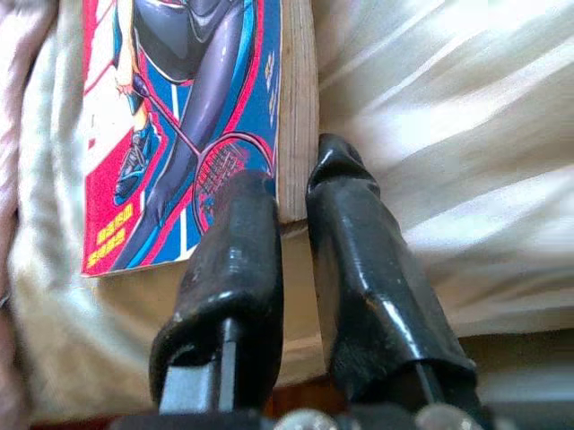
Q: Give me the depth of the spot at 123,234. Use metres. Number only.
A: 0.166
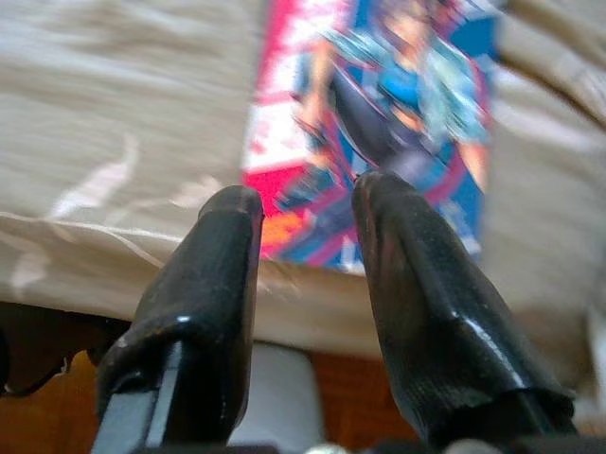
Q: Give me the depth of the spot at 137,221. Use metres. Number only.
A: 0.244
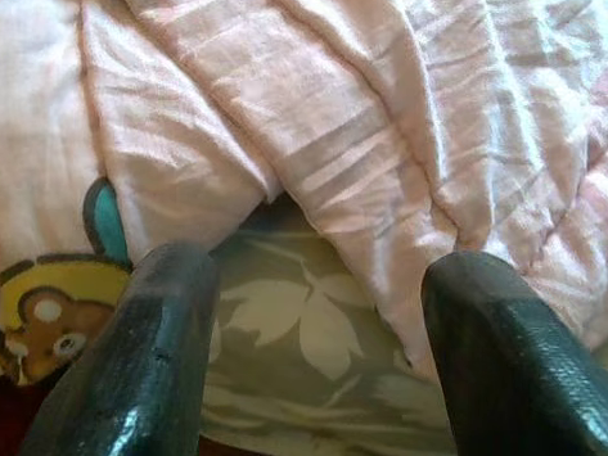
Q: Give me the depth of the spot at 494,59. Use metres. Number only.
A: 0.247
